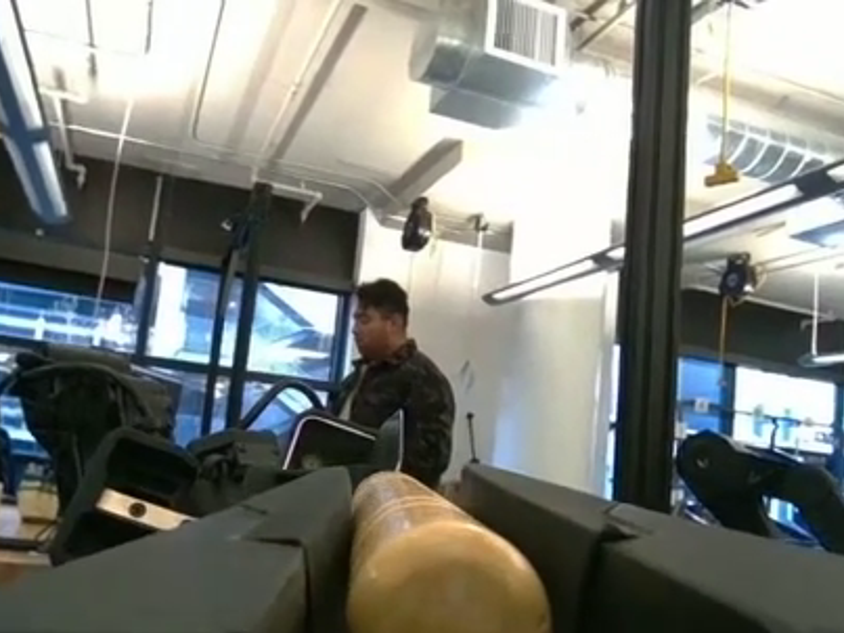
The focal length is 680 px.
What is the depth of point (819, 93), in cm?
336.2
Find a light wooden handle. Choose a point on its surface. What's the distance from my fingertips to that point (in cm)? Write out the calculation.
Where the fingertips would meet: pixel (400, 502), depth ≈ 11.0 cm
Light wooden handle: pixel (447, 598), depth ≈ 6.2 cm
Ahead = object depth - fingertip depth = 6.2 - 11.0 = -4.8 cm
Right of the fingertips ≈ 0.0 cm
Down from the fingertips ≈ 0.1 cm
Total distance = √(ahead² + right² + down²) = √((-4.8)² + 0.0² + 0.1²) = 4.8 cm
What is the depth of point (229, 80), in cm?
378.7
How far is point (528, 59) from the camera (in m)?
2.826
